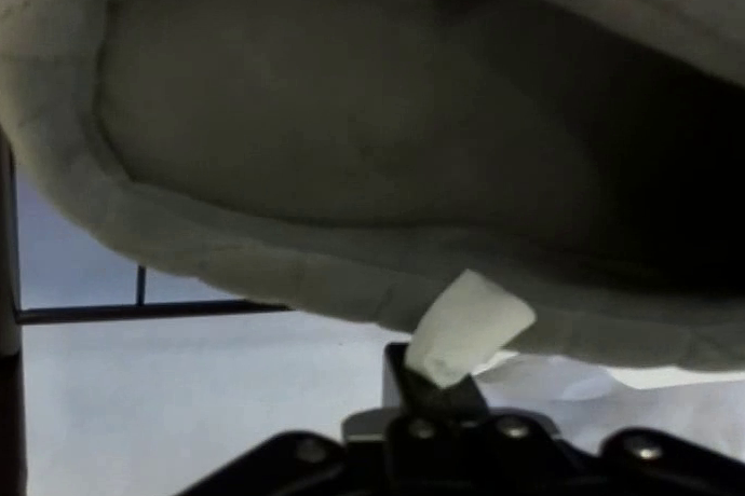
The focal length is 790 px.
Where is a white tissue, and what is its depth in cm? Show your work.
Pixel: (466, 328)
Edges: (421, 374), (505, 290)
Size in the image = sqrt((505 - 421)^2 + (374 - 290)^2) = 119 px
True size ≈ 2.4 cm
Depth = focal length * true size / size in the image = 790 * 2.4 / 119 = 15.9 cm
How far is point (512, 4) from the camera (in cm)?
14.3
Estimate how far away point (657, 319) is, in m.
0.15
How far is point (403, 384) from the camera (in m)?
0.15
